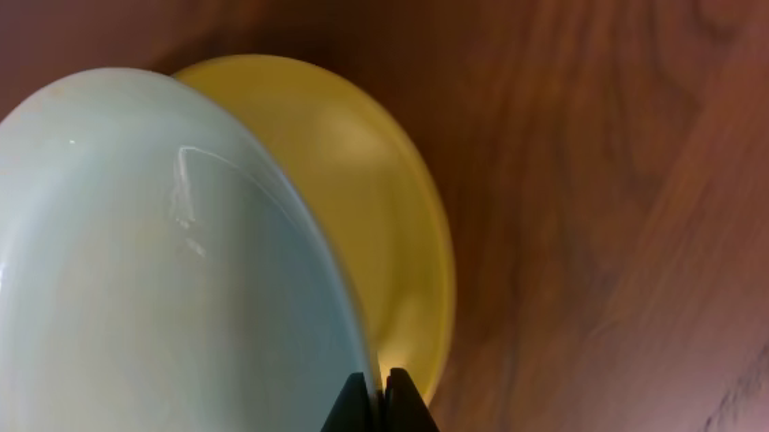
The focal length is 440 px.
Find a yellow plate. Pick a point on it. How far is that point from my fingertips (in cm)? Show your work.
Where the fingertips would meet: at (365, 407), depth ≈ 9.5 cm
Yellow plate: at (384, 218), depth ≈ 17.2 cm
Ahead = object depth - fingertip depth = 17.2 - 9.5 = 7.7 cm
Right of the fingertips ≈ 0.7 cm
Down from the fingertips ≈ -4.5 cm
Straight-line distance = √(ahead² + right² + down²) = √(7.7² + 0.7² + (-4.5)²) = 8.9 cm
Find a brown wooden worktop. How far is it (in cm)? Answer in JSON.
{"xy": [618, 274], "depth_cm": 14.6}
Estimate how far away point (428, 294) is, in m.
0.164
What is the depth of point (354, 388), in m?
0.083
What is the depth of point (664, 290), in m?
0.141
